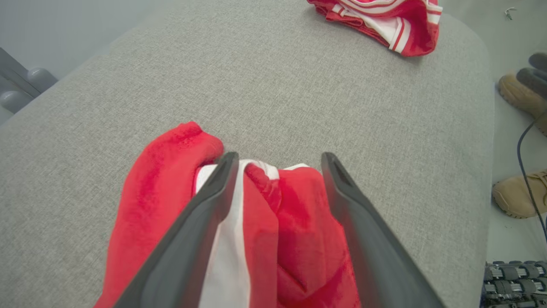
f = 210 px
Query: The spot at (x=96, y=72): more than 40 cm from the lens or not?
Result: no
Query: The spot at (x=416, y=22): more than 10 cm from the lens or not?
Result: yes
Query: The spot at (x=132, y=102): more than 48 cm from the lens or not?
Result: no
